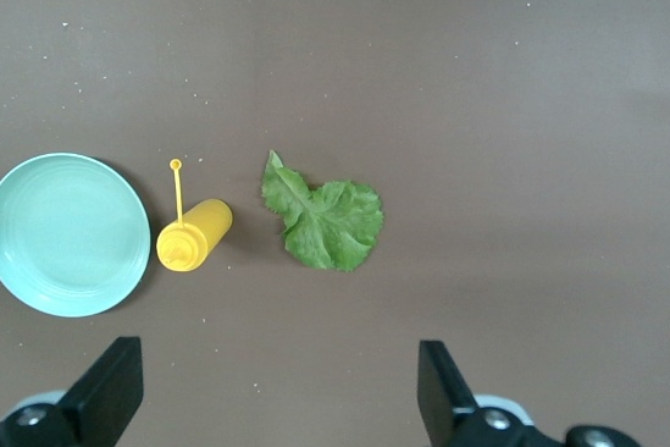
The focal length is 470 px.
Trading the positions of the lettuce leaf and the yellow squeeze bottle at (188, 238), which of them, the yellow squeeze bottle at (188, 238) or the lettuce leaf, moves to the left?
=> the lettuce leaf
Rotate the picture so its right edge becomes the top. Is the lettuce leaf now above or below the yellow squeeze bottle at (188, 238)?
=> above
